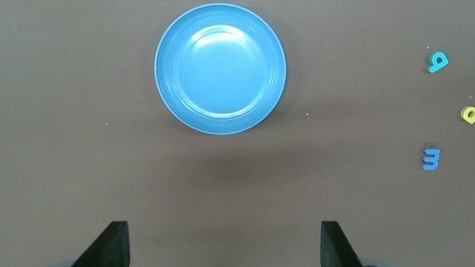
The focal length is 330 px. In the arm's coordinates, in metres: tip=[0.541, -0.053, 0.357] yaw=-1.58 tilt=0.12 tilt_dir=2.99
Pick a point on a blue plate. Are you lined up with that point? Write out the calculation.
Blue plate: at (220, 67)
Where the gripper would land: (243, 97)
Error right in the picture: about -0.035 m
Error up in the picture: about 0.048 m
Picture right, in the arm's axes = (cos(yaw), sin(yaw)) = (cos(-1.58), sin(-1.58)) = (-0.009, -1.000)
Picture up, in the arm's axes = (-sin(yaw), cos(yaw)) = (1.000, -0.009)
Move = error right * picture right + error up * picture up = -0.035 * (-0.009, -1.000) + 0.048 * (1.000, -0.009) = (0.048, 0.035) m
New position = tip + move = (0.541, -0.053) + (0.048, 0.035) = (0.589, -0.018) m
Distance to move = sqrt(0.048^2 + 0.035^2) = 0.059 m
Lined up (within 0.02 m)? 0.059 >= 0.02, so no
